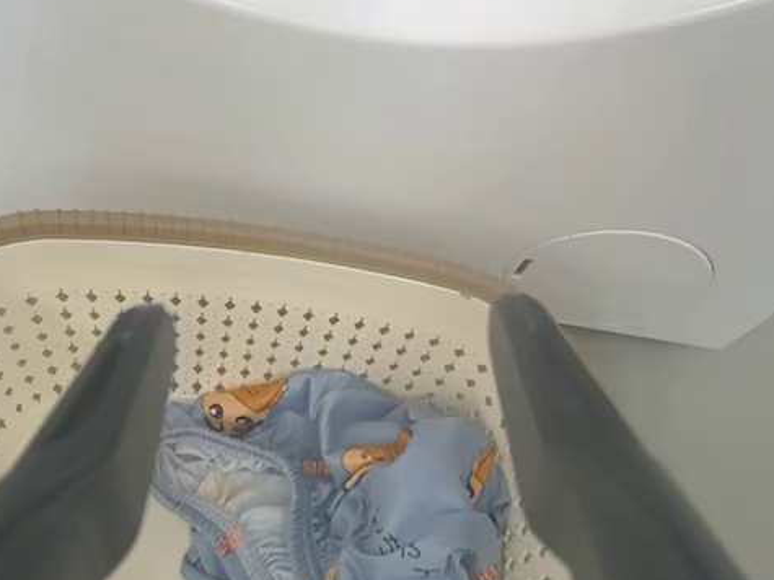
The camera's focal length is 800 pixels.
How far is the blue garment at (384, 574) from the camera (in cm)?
37.0
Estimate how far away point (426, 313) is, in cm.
37.3
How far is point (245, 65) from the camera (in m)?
0.323
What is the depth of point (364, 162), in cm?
37.1
